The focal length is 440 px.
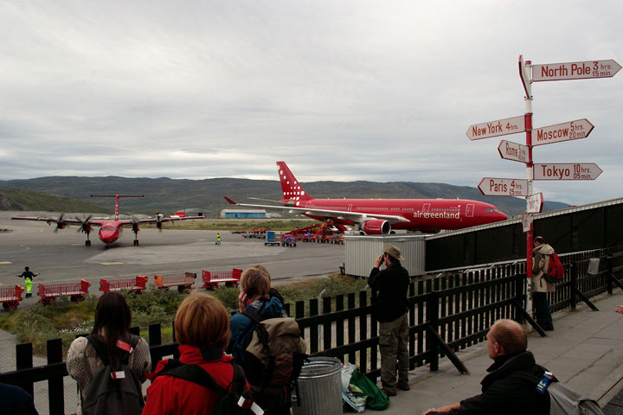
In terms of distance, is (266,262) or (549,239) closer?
(549,239)

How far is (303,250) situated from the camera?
3556 cm

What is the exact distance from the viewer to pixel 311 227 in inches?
1924

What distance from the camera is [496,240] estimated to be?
17.9 meters

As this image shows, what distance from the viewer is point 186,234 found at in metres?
57.0

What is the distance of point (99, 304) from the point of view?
9.36 feet

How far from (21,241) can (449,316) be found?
4873 centimetres

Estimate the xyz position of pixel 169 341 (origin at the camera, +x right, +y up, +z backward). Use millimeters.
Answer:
(-3448, -3238, -10672)

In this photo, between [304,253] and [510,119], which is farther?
[304,253]

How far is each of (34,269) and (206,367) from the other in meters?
26.0

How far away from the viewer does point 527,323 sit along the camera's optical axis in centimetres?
873

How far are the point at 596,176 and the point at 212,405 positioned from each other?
7432 mm

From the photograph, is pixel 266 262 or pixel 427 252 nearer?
pixel 427 252

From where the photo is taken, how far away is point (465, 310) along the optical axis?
292 inches

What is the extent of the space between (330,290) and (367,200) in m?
22.6

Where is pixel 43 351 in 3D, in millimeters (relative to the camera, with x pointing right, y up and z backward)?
(-6335, -3408, -10422)

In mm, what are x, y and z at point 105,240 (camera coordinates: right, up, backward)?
(-15837, -2557, -33812)

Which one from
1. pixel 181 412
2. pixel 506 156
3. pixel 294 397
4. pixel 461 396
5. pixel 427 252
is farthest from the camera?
pixel 427 252

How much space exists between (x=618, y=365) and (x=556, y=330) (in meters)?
2.17

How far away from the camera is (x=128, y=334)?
9.63 feet

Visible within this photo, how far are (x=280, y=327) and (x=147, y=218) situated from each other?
4218cm

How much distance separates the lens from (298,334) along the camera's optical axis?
10.8ft

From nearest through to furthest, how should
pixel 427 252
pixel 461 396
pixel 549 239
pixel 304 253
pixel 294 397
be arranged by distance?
pixel 294 397 < pixel 461 396 < pixel 549 239 < pixel 427 252 < pixel 304 253
